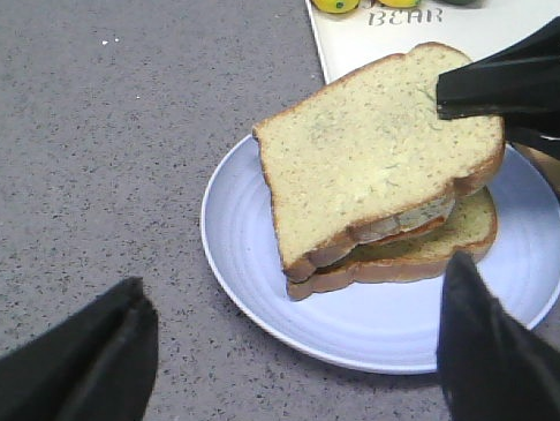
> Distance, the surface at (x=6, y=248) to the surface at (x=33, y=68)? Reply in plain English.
The distance of the surface at (x=6, y=248) from the surface at (x=33, y=68) is about 0.222 m.
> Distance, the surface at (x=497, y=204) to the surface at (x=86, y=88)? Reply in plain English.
The distance of the surface at (x=497, y=204) from the surface at (x=86, y=88) is about 0.357 m.
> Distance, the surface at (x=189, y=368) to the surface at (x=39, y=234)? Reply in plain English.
The distance of the surface at (x=189, y=368) from the surface at (x=39, y=234) is about 0.148 m.
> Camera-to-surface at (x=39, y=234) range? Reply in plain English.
Measured from the camera, the surface at (x=39, y=234) is 0.386 m away.
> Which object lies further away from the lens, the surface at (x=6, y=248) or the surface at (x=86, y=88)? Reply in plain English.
Checking the surface at (x=6, y=248) against the surface at (x=86, y=88), the farther from the camera turns out to be the surface at (x=86, y=88).
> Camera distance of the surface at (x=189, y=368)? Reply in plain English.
Seen from the camera, the surface at (x=189, y=368) lies at a depth of 0.315 m.
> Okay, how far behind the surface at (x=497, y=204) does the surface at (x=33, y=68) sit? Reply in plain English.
Relative to the surface at (x=497, y=204), the surface at (x=33, y=68) is further back by 0.150 m.
